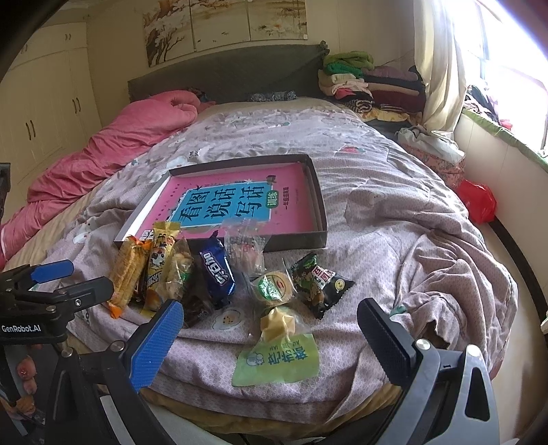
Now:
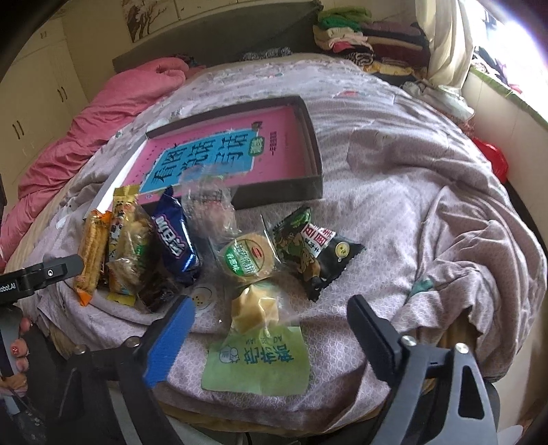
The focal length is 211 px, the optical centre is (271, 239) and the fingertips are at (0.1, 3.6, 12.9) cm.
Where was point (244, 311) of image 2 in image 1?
[271, 324]
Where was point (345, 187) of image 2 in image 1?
[342, 238]
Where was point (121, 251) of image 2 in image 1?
[165, 276]
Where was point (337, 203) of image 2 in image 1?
[336, 251]
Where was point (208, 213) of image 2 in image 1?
[245, 254]
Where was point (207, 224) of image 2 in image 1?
[243, 262]
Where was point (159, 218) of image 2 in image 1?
[206, 254]
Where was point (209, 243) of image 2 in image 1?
[243, 276]
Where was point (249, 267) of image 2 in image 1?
[275, 295]
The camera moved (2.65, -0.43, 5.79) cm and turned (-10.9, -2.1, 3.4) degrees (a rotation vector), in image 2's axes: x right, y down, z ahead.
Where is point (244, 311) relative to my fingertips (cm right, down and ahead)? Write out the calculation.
Match in image 1: (271, 324)
Lens distortion: small
With the camera's turn undone = (271, 324) rotated by (10.9, 2.1, -3.4) degrees = (282, 280)
Disparity in x = 282 − 244 = 38 px
Pixels from centre = 282 − 271 = 11 px
Depth = (focal length × move right − pixels from centre × move ahead) ÷ disparity = (211 × 2.65 − 11 × 5.79) ÷ 38 = (559.15 − 63.69) ÷ 38 = 495.46 ÷ 38 = 13.0 cm
Right of the camera ≈ -1.8 cm
Down from the camera ≈ 4.6 cm
Offset = (right, down, depth) − fingertips = (-1.8, 4.6, 13.0) − (0.1, 3.6, 12.9) = (-1.9, 1.0, 0.1) cm
Between the fingers? yes
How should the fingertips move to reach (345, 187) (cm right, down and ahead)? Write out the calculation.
Match in image 1: (342, 238)
Lens distortion: small
With the camera's turn undone = (342, 238) rotated by (10.9, 2.1, -3.4) degrees = (351, 192)
Disparity in x = 351 − 345 = 6 px, too small to triangulate
Depth ≈ 20.4 cm
Right of the camera ≈ 7.6 cm
Down from the camera ≈ -5.4 cm
Offset = (right, down, depth) − fingertips = (7.6, -5.4, 20.4) − (0.1, 3.6, 12.9) = (7.5, -9.0, 7.5) cm
Between the fingers? no
